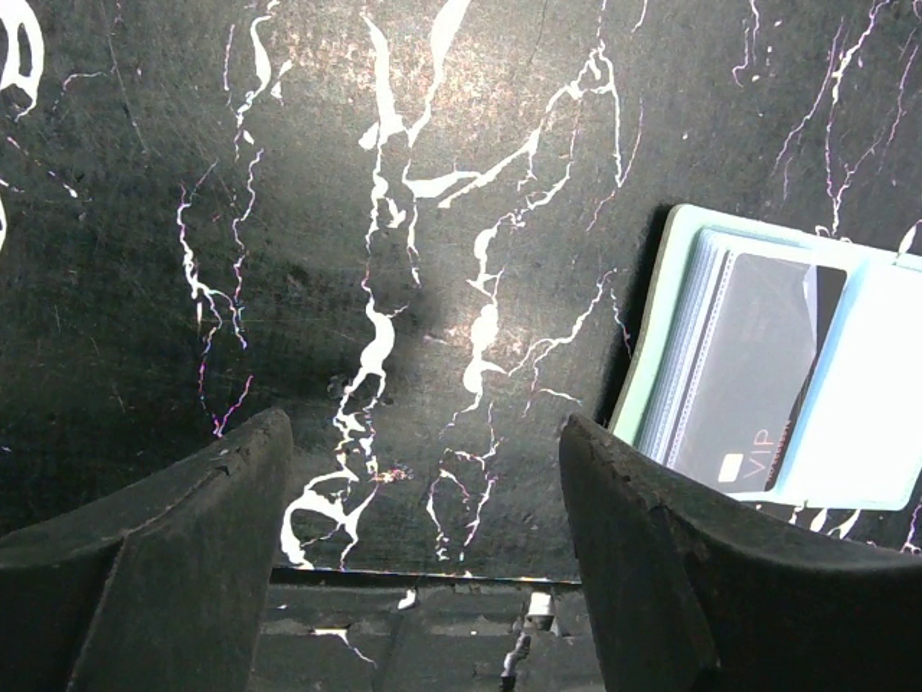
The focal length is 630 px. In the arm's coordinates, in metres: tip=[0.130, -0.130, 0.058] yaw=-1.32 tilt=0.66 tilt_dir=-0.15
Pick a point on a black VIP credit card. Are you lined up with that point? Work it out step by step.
Black VIP credit card: pixel (772, 310)
Spot straight below the gripper: (382, 371)
Offset right in the picture: about 0.129 m
Offset up in the picture: about 0.015 m
Picture right, in the arm's axes = (cos(yaw), sin(yaw)) = (cos(-1.32), sin(-1.32)) = (0.248, -0.969)
Picture up, in the arm's axes = (-sin(yaw), cos(yaw)) = (0.969, 0.248)
Move = offset right * picture right + offset up * picture up = 0.129 * (0.248, -0.969) + 0.015 * (0.969, 0.248) = (0.047, -0.121) m
Goal = tip + move = (0.130, -0.130) + (0.047, -0.121) = (0.177, -0.251) m
Distance to move = sqrt(0.047^2 + (-0.121)^2) = 0.130 m
Lined up (within 0.02 m)? 0.130 >= 0.02, so no
